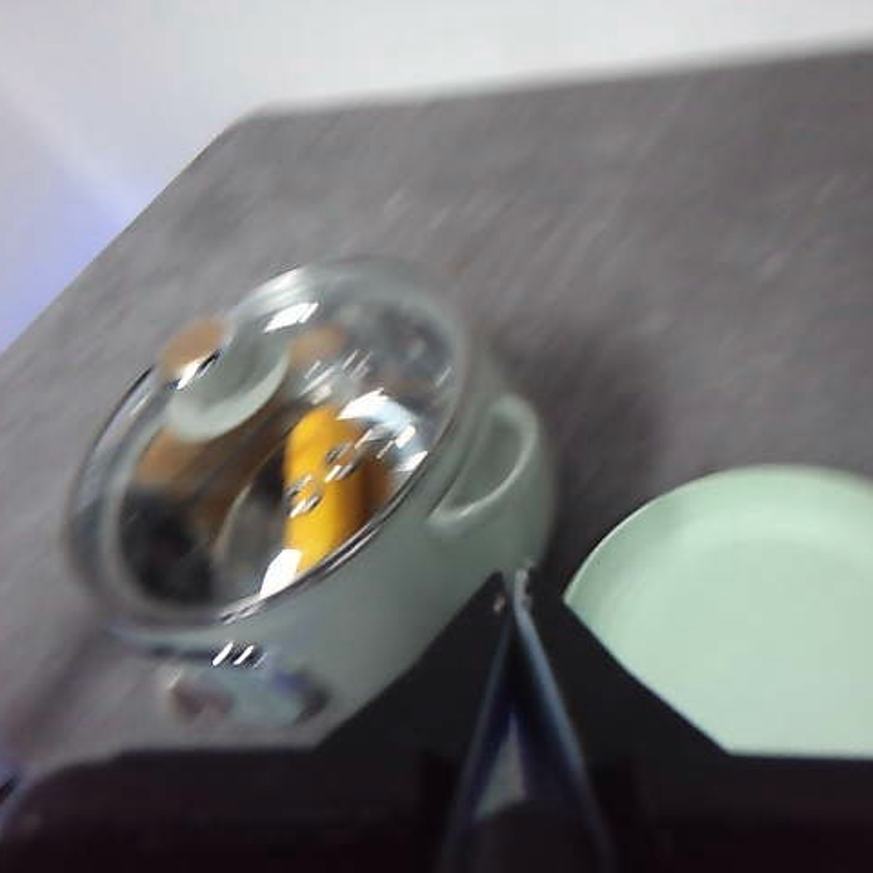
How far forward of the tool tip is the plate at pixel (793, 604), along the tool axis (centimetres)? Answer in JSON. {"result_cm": 22.3}
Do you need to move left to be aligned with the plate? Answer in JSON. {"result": false}
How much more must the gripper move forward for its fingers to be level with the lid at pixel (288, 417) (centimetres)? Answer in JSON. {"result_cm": 38.4}
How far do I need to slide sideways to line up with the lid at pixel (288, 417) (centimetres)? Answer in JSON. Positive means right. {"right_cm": -14.6}
